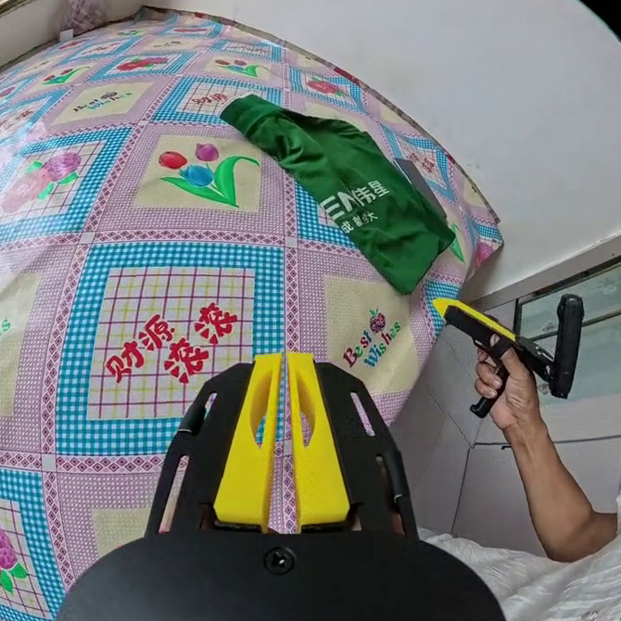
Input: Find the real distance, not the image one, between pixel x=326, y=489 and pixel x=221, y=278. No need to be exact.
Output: 11 in
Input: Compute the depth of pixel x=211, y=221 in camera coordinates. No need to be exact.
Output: 13 in
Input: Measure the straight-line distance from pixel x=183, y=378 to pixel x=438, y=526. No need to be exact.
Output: 76 in
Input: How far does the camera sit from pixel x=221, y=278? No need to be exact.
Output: 12 in
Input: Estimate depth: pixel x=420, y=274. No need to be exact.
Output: 18 in
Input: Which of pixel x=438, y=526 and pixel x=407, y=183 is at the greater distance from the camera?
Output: pixel x=438, y=526
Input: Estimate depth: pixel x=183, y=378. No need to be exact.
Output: 10 in
